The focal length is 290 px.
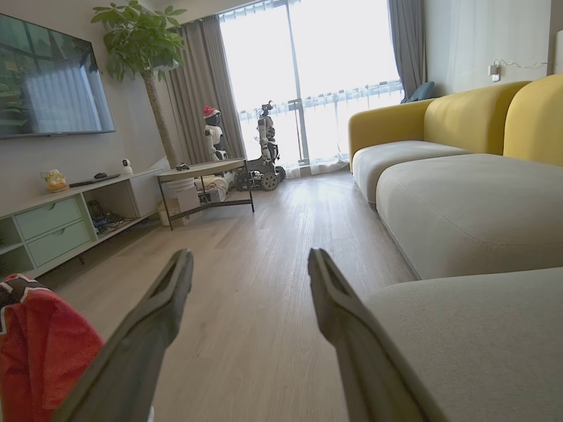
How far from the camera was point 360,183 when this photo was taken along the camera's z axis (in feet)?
7.379

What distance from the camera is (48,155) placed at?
1.850 metres

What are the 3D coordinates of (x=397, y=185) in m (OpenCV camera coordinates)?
(0.480, -0.106, 1.291)

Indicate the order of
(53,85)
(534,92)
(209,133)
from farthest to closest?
1. (209,133)
2. (53,85)
3. (534,92)

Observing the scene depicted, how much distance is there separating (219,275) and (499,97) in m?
1.640

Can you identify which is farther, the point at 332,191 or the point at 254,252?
the point at 332,191

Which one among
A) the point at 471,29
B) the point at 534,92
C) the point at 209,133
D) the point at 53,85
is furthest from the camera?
the point at 209,133

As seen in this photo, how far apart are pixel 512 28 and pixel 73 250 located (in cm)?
293.7

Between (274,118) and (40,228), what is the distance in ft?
9.882

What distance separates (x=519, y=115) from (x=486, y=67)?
43.24 inches

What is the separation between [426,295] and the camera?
46.4 cm

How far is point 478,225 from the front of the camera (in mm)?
711

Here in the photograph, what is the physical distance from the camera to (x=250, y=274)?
138.2 centimetres

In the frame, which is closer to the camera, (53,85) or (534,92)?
(534,92)

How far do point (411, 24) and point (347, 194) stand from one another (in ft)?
7.412

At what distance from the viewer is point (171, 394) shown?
75.7 cm

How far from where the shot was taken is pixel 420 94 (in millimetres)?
3169

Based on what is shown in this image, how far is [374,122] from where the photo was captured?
9.044 feet

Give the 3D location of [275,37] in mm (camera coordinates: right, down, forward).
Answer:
(-84, -2146, 3616)

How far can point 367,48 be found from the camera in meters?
3.544

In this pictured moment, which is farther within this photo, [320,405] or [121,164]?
[121,164]

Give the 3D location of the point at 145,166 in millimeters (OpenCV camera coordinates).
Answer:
(-1396, -450, 2843)

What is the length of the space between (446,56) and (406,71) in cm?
65.9
